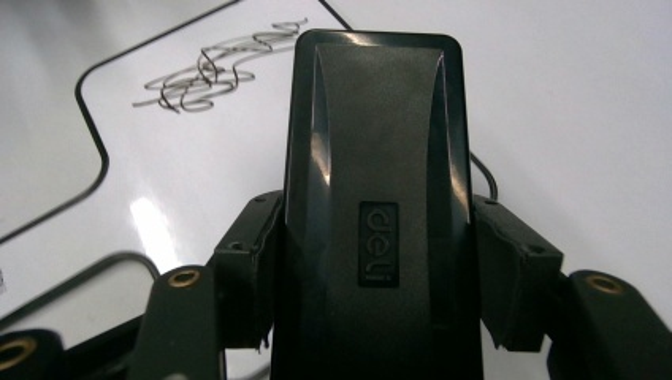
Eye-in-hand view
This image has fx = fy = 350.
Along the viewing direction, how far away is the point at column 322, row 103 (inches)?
around 3 in

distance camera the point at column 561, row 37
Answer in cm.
around 21 cm

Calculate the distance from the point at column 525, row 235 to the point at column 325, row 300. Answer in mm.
around 42 mm

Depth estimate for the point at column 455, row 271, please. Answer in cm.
around 7 cm

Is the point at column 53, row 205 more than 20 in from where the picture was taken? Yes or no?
no

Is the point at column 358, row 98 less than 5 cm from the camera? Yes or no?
no

